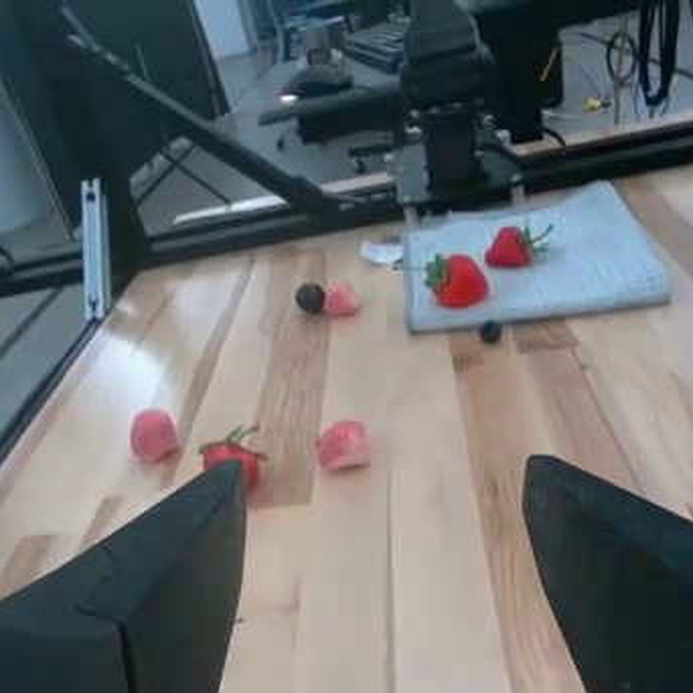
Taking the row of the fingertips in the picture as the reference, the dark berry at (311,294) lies above it.
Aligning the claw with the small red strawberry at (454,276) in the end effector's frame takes 3 inches to the right and 2 inches down.
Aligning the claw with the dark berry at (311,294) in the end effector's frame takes 1 inch to the left and 3 inches down.
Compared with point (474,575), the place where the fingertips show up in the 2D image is higher.
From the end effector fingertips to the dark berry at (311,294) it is 17 inches.
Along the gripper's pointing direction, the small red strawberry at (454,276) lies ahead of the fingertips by 14 inches.
